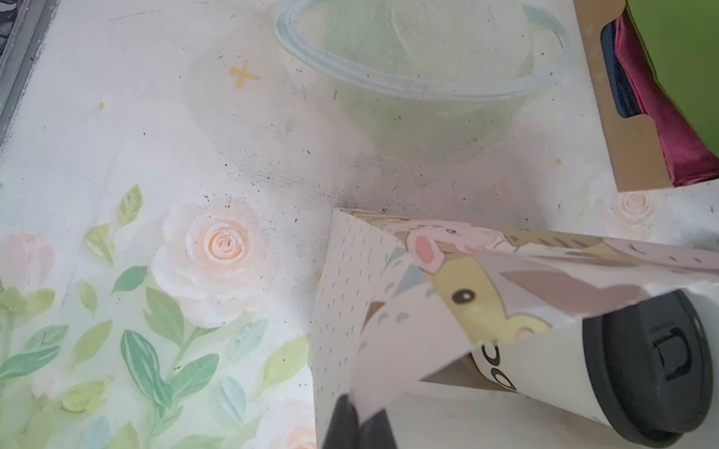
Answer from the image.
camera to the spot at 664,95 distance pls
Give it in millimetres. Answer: It's about 334 millimeters away.
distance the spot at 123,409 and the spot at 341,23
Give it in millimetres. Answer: Around 343 millimeters.
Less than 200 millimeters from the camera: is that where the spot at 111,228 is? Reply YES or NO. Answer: NO
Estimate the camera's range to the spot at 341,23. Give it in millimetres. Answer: It's roughly 342 millimeters from the lens.
